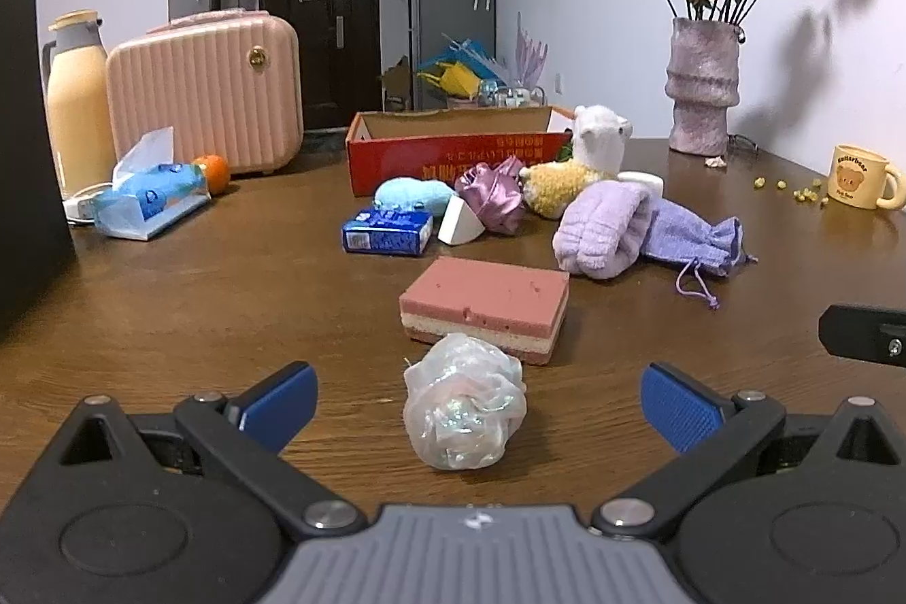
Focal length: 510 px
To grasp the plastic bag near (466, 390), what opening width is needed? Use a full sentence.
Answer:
The true width of the plastic bag near (466, 390) is 2.0 in.
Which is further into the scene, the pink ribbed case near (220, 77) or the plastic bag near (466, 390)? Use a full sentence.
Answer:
Comparing the pink ribbed case near (220, 77) with the plastic bag near (466, 390), the object at greater depth is the pink ribbed case.
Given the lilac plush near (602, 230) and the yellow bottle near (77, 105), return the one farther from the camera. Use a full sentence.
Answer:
Between the lilac plush near (602, 230) and the yellow bottle near (77, 105), the greater distance from the camera belongs to the yellow bottle.
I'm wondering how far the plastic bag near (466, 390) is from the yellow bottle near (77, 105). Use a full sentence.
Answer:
distance from the yellow bottle near (77, 105) to the plastic bag near (466, 390) is roughly 30.7 in
